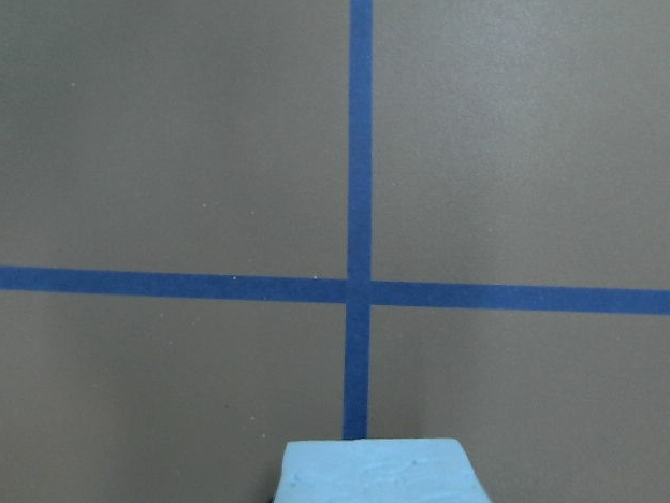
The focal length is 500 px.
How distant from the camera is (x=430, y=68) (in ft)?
0.71

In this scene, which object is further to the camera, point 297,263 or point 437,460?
point 297,263

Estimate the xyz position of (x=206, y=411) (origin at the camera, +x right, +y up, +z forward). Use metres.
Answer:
(-0.052, -0.065, 0.201)

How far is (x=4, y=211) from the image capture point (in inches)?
8.33

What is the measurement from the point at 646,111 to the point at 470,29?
83mm

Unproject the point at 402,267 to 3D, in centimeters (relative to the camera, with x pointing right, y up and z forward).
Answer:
(2.8, -0.6, 20.6)

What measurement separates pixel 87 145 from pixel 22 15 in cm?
7.0

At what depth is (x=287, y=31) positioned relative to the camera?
21.9 centimetres

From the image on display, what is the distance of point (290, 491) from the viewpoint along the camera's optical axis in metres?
0.13

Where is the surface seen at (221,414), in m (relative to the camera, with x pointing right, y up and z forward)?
(-0.046, -0.066, 0.200)

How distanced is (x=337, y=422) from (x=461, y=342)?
60mm

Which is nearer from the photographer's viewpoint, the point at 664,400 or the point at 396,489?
the point at 396,489

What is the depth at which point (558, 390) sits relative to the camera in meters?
0.20

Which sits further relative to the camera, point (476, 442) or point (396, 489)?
point (476, 442)

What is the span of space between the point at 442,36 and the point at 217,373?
0.17 meters

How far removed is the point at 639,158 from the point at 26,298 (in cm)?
26.6

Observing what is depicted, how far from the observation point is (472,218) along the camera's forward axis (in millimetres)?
208

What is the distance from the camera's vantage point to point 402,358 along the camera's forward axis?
0.662 ft

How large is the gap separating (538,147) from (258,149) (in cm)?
12.0

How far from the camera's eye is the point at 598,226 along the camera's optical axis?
0.21 metres

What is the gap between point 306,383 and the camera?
0.20 m
